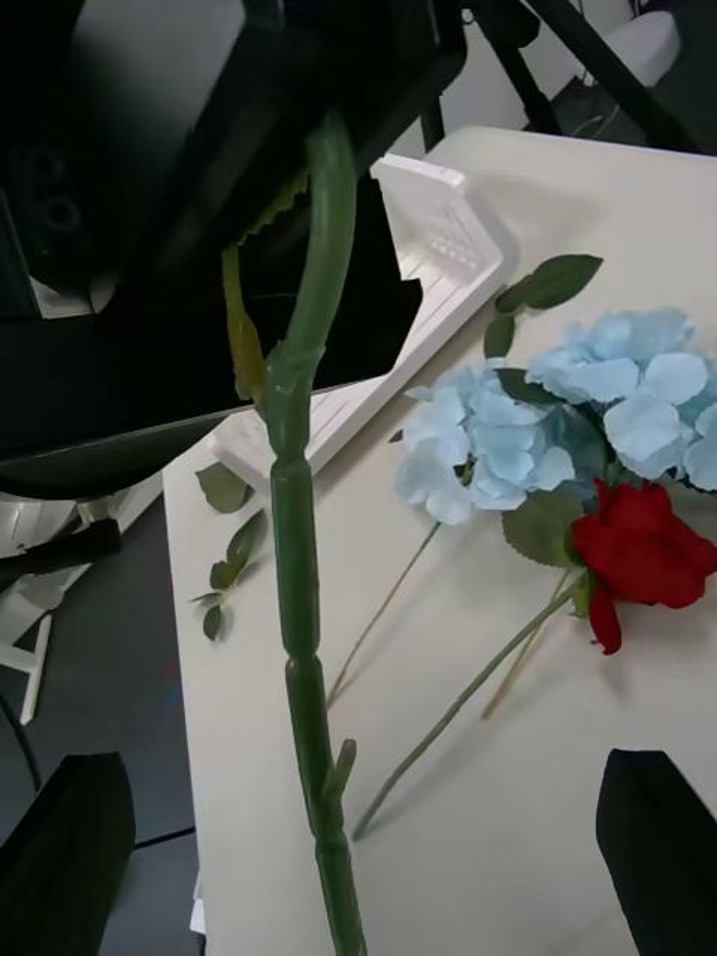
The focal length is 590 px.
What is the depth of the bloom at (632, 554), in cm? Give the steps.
True size: about 6.9 cm
Edge pixels: (598, 499), (663, 604)
Size in the image = sqrt((663 - 598)^2 + (604 - 499)^2) = 123 px
Depth = focal length * true size / size in the image = 590 * 6.9 / 123 = 33.1 cm
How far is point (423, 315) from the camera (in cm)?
67.4
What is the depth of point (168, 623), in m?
2.283
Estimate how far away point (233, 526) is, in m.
0.738
